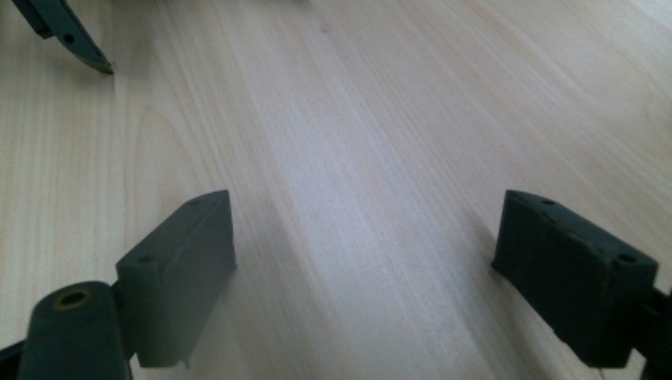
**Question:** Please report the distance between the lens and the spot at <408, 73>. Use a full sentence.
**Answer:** The spot at <408, 73> appears at a camera distance of 5.5 inches.

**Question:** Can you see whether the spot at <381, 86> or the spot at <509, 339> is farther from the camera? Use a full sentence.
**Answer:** Of the spot at <381, 86> and the spot at <509, 339>, the one farther from the camera is the spot at <381, 86>.

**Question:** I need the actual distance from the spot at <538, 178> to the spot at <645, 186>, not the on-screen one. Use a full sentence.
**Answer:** The vector from the spot at <538, 178> to the spot at <645, 186> has a length of 1.4 inches.

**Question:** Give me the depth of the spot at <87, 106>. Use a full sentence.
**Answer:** The camera is separated from the spot at <87, 106> by 5.2 inches.

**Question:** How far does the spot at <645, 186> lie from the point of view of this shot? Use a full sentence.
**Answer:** The spot at <645, 186> lies at roughly 4.5 inches from the camera.

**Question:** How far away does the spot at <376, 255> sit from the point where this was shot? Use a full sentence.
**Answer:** The distance between the lens and the spot at <376, 255> is 4.1 inches.

